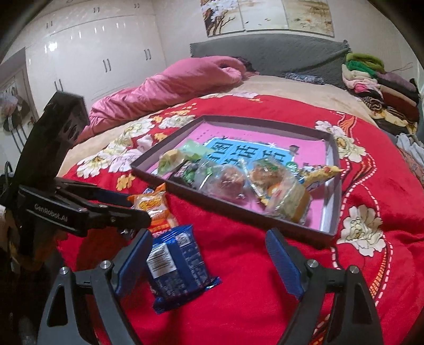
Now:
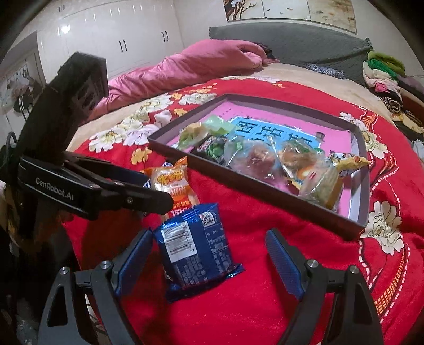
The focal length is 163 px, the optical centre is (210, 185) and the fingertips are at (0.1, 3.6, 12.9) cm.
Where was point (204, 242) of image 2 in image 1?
[181, 259]
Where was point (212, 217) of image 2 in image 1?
[187, 238]
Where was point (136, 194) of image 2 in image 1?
[118, 214]
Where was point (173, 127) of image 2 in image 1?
[153, 153]
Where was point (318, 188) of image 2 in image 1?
[283, 205]
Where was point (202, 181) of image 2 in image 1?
[179, 205]
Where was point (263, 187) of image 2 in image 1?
[232, 207]
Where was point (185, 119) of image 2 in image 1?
[164, 144]
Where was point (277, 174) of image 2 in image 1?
[249, 193]
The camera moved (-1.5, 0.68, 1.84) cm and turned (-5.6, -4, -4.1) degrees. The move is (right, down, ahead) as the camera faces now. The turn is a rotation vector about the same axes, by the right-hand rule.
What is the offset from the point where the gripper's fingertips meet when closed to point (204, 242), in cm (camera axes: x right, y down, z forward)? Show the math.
Same point in image 1: (181, 259)
Lens distortion: too large to triangulate
Depth ~ 11.7 cm
Right of the camera = (x - centre x) * depth / focal length = (204 - 210) * 11.7 / 163 = -0.4 cm
Down from the camera = (y - centre y) * depth / focal length = (242 - 185) * 11.7 / 163 = 4.1 cm
Offset = (right, down, depth) - fingertips = (-0.4, 4.1, 11.7) - (0.1, 3.6, 12.9) = (-0.5, 0.5, -1.2) cm
Between the fingers? yes
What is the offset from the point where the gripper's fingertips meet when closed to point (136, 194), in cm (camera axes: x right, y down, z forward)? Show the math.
Same point in image 1: (118, 214)
Lens distortion: too large to triangulate
Depth ~ 10.9 cm
Right of the camera ~ -5.3 cm
Down from the camera ~ 0.6 cm
Offset = (right, down, depth) - fingertips = (-5.3, 0.6, 10.9) - (0.1, 3.6, 12.9) = (-5.4, -3.0, -2.0) cm
Between the fingers? no
